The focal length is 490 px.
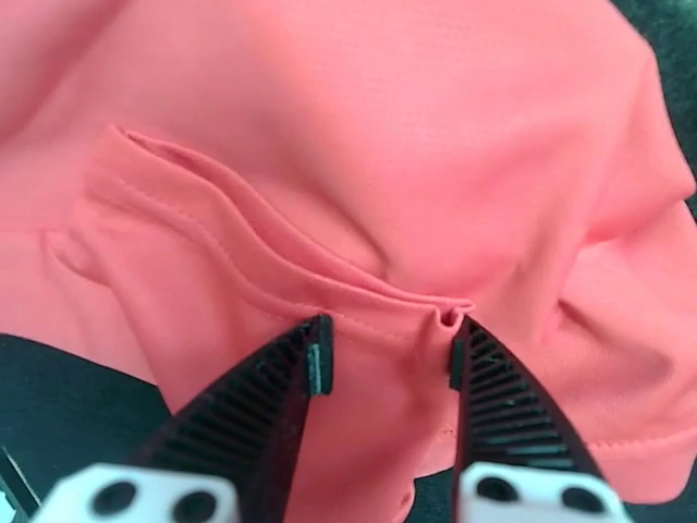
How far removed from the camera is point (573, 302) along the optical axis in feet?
0.407

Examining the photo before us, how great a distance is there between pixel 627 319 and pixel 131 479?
0.368 feet

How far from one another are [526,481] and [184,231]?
0.345ft

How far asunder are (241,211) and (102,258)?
44 millimetres

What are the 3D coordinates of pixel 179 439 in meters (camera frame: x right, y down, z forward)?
(-0.029, 0.032, 0.086)

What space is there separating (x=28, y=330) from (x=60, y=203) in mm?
46

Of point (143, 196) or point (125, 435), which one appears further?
point (125, 435)

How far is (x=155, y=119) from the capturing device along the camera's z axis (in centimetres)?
13.1

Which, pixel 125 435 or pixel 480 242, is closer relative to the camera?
pixel 480 242

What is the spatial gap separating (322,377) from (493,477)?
0.182ft

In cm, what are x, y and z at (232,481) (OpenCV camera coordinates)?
(-1.8, 3.7, 8.0)

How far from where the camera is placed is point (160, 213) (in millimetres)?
139

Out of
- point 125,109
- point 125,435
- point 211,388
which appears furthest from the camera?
point 125,435

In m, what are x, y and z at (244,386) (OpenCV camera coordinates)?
(-0.021, 0.027, 0.103)

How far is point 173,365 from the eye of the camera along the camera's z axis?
0.148 m

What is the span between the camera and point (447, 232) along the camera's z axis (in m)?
0.125

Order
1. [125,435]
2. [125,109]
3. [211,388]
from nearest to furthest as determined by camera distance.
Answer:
[211,388] → [125,109] → [125,435]

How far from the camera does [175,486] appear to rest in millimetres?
73

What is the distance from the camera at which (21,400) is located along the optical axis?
0.190 m

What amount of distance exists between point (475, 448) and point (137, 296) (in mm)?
104

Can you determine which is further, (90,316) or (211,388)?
(90,316)

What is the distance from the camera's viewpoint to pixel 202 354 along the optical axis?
5.80 inches

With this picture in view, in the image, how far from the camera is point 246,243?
0.450 feet
